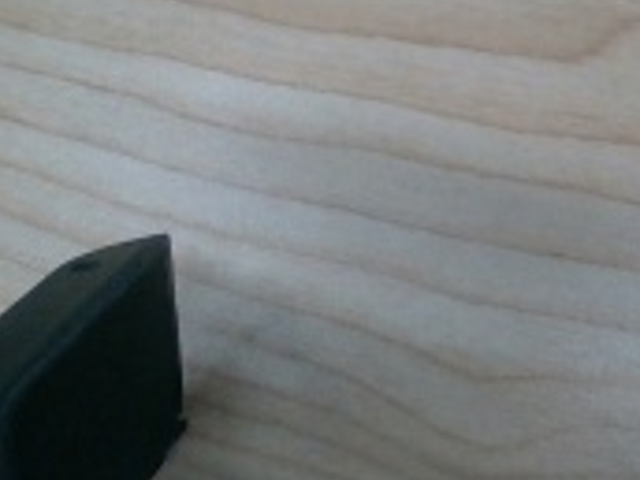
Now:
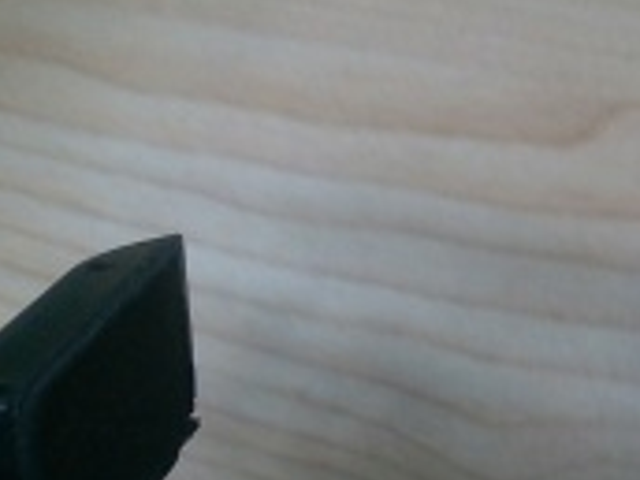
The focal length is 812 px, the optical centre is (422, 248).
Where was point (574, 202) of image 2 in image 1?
[579, 125]
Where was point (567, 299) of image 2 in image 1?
[568, 235]
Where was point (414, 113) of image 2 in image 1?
[396, 19]
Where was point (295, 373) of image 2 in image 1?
[243, 311]
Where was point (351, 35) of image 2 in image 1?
out of view
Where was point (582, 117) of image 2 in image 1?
[591, 30]
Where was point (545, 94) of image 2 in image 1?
[548, 3]
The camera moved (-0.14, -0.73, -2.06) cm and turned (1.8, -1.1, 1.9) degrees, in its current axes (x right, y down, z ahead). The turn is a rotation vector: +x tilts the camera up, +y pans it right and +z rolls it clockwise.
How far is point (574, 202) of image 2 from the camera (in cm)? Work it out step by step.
Match in image 1: (579, 125)
Lens distortion: small
Corrected for the turn = (579, 125) rotated by (-1.8, 1.1, -1.9) degrees = (591, 145)
Disparity in y = 145 − 202 = -57 px
Pixels from centre = 145 − 248 = -103 px
Depth = (focal length × move down − pixels from centre × move ahead) ÷ disparity = (812 × (-0.73) − (-103) × (-2.06)) ÷ (-57) = (-592.76 − 212.18) ÷ (-57) = -804.94 ÷ (-57) = 14.1 cm
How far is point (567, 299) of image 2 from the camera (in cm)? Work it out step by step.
Match in image 1: (568, 235)
Lens distortion: small
Corrected for the turn = (568, 235) rotated by (-1.8, 1.1, -1.9) degrees = (584, 255)
Disparity in y = 255 − 299 = -44 px
Pixels from centre = 255 − 248 = 7 px
Depth = (focal length × move down − pixels from centre × move ahead) ÷ disparity = (812 × (-0.73) − 7 × (-2.06)) ÷ (-44) = (-592.76 − (-14.42)) ÷ (-44) = -578.34 ÷ (-44) = 13.1 cm
